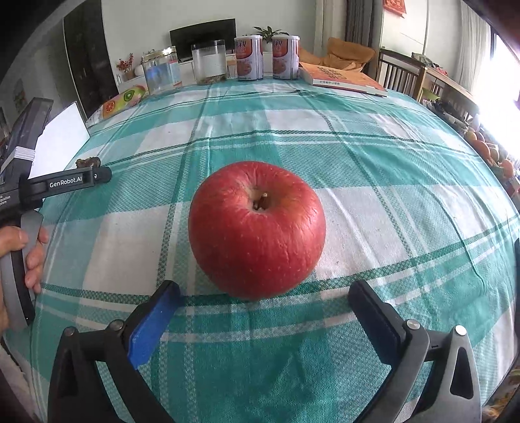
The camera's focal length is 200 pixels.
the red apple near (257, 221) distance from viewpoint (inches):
2.9
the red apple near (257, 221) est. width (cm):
5.8
